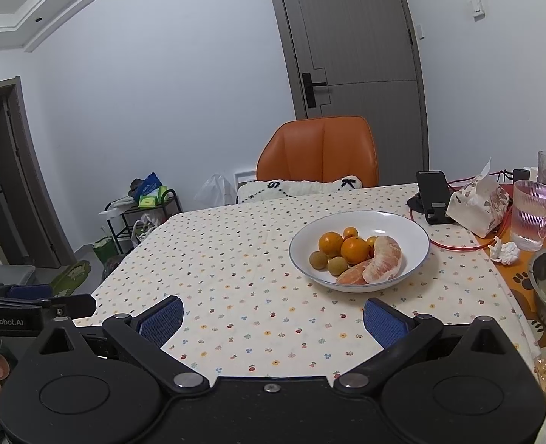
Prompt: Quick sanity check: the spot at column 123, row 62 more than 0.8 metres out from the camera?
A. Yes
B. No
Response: A

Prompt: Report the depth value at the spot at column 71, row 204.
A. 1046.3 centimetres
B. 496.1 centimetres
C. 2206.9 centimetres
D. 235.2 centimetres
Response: D

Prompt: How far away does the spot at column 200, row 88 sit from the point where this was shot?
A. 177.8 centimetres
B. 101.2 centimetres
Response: A

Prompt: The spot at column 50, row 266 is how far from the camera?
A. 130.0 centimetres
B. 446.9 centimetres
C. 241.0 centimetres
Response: C

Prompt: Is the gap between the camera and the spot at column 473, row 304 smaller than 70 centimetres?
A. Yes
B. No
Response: A

